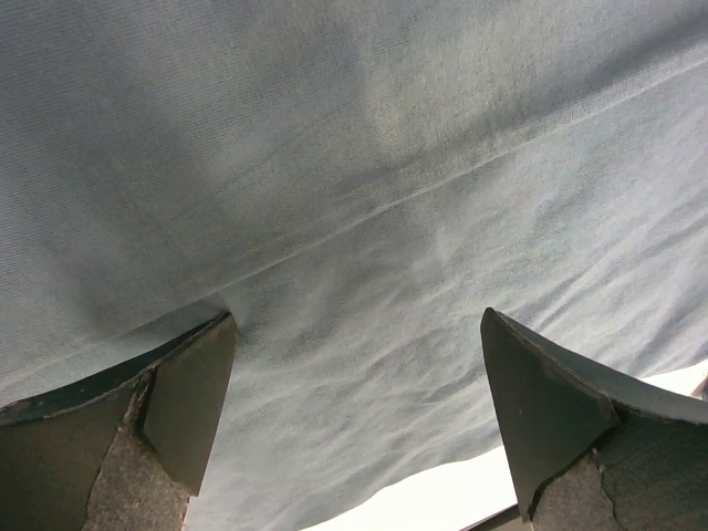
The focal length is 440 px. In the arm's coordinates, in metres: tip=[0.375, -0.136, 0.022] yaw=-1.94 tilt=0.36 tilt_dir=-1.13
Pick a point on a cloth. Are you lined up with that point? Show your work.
Cloth: pixel (350, 174)
Where the gripper would land: (347, 299)
Error right in the picture ≈ 0.001 m
Error up in the picture ≈ 0.050 m
Picture right, in the arm's axes = (cos(yaw), sin(yaw)) = (cos(-1.94), sin(-1.94)) = (-0.361, -0.933)
Picture up, in the arm's axes = (-sin(yaw), cos(yaw)) = (0.933, -0.361)
Move = error right × picture right + error up × picture up = 0.001 × (-0.361, -0.933) + 0.050 × (0.933, -0.361) = (0.046, -0.019) m
New position = tip + move = (0.375, -0.136) + (0.046, -0.019) = (0.421, -0.155) m
Length of the move = √(0.046² + (-0.019)²) = 0.050 m
Lined up (within 0.02 m)? 0.050 ≥ 0.02, so no
